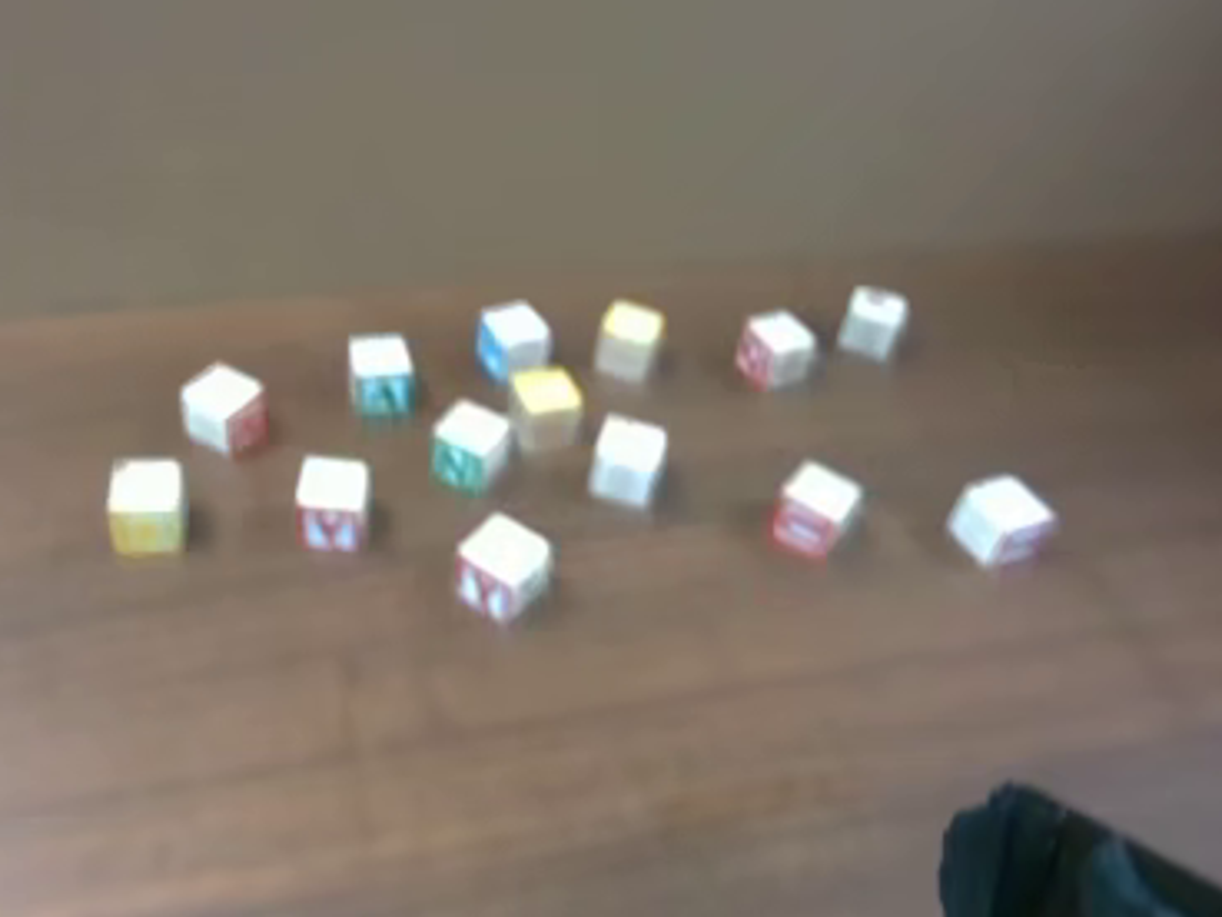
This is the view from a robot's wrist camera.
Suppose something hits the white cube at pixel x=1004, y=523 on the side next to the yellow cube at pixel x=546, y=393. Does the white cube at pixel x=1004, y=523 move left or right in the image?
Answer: Right.
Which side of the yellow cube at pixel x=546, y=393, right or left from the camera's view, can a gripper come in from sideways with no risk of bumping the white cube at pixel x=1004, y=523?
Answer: Left.
